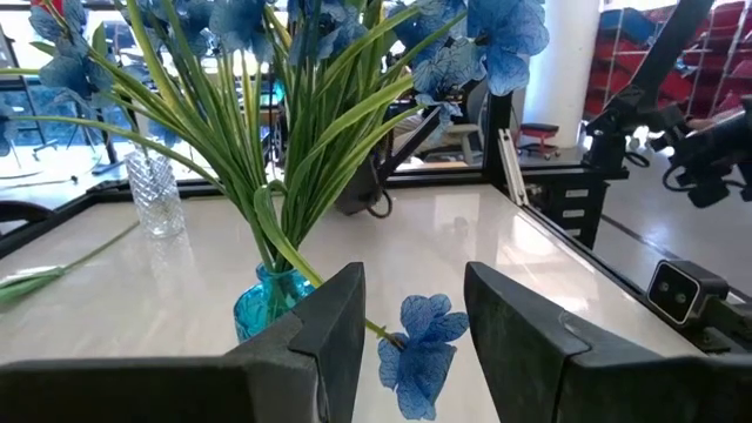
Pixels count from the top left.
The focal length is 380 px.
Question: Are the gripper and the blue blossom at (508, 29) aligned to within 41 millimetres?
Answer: no

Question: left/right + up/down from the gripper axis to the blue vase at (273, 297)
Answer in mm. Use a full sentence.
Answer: It's 76 millimetres to the left and 71 millimetres down in the gripper's frame.

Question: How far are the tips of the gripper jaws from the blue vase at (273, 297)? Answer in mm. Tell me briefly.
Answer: I'd put it at 147 millimetres.

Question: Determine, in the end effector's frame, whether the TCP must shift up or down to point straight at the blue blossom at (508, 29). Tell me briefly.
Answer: Shift up.

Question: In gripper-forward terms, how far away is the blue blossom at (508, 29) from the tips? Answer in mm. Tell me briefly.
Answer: Looks like 38 millimetres.

